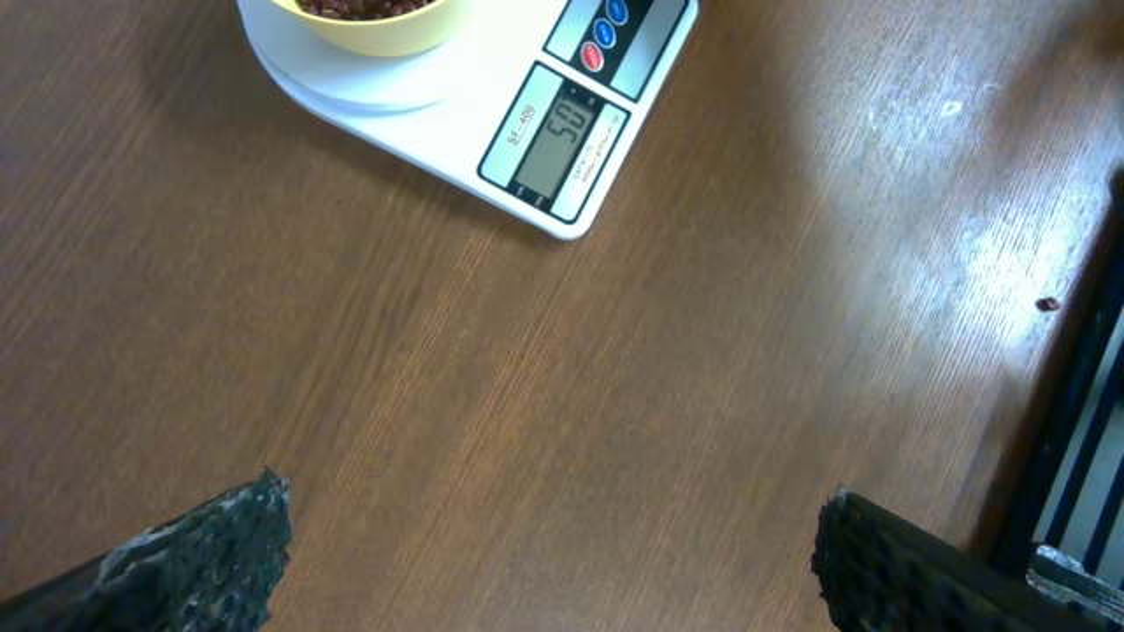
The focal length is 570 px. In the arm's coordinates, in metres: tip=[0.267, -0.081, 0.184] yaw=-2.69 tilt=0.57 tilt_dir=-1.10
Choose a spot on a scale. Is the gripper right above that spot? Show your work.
Scale: pixel (513, 107)
Where the gripper would land: (563, 429)
Gap right in the image ≈ -0.027 m
Gap up in the image ≈ 0.160 m
Image right, in the arm's axes = (cos(yaw), sin(yaw)) = (cos(-2.69), sin(-2.69)) = (-0.900, -0.436)
Image up, in the arm's axes = (-sin(yaw), cos(yaw)) = (0.436, -0.900)
Move = gap right × image right + gap up × image up = -0.027 × (-0.900, -0.436) + 0.160 × (0.436, -0.900) = (0.094, -0.132) m
Goal = tip + move = (0.267, -0.081) + (0.094, -0.132) = (0.361, -0.213) m
Length of the move = √(0.094² + (-0.132)²) = 0.162 m
Lined up (within 0.02 m)? 0.162 ≥ 0.02, so no
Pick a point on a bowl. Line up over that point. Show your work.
Bowl: pixel (399, 35)
Where the gripper would land: (563, 429)
Gap right in the image ≈ -0.071 m
Gap up in the image ≈ 0.167 m
Image right, in the arm's axes = (cos(yaw), sin(yaw)) = (cos(-2.69), sin(-2.69)) = (-0.900, -0.436)
Image up, in the arm's axes = (-sin(yaw), cos(yaw)) = (0.436, -0.900)
Move = gap right × image right + gap up × image up = -0.071 × (-0.900, -0.436) + 0.167 × (0.436, -0.900) = (0.137, -0.119) m
Goal = tip + move = (0.267, -0.081) + (0.137, -0.119) = (0.404, -0.200) m
Length of the move = √(0.137² + (-0.119)²) = 0.181 m
Lined up before the move (within 0.02 m)? 0.181 ≥ 0.02, so no
